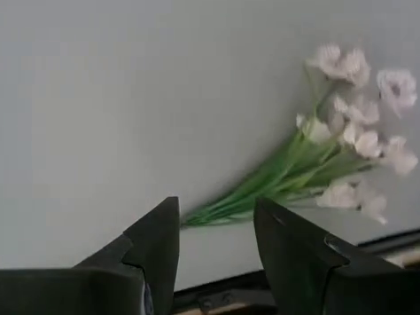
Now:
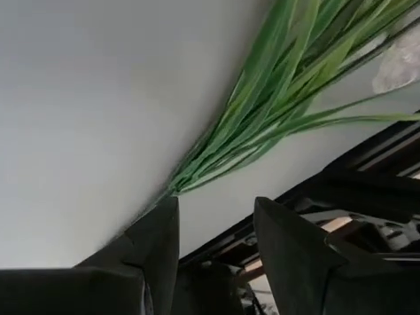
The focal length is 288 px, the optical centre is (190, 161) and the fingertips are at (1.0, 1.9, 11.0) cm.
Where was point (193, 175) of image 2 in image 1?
[202, 217]
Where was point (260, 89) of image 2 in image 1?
[261, 180]
